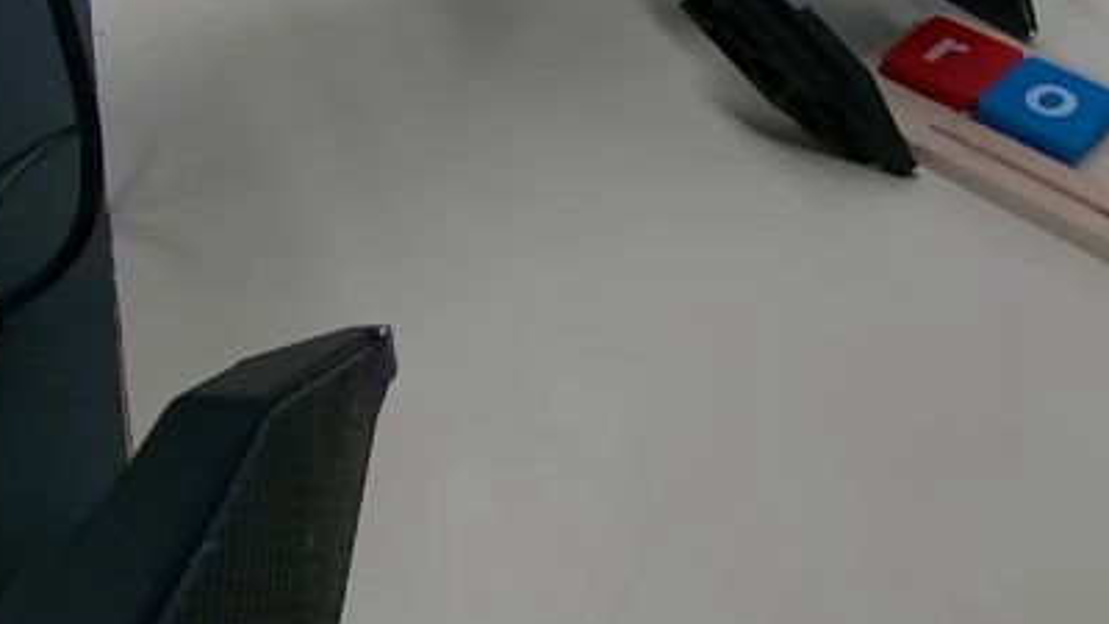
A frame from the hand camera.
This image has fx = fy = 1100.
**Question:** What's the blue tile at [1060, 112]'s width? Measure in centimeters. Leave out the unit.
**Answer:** 3.3

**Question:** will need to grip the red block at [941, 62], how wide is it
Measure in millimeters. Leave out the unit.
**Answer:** 29

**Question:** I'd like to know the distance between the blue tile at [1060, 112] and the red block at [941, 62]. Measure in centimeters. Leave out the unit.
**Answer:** 3.7

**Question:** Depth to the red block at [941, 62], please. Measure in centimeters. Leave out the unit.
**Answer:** 31.7

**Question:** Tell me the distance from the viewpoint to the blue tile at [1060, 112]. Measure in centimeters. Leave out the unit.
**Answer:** 29.9

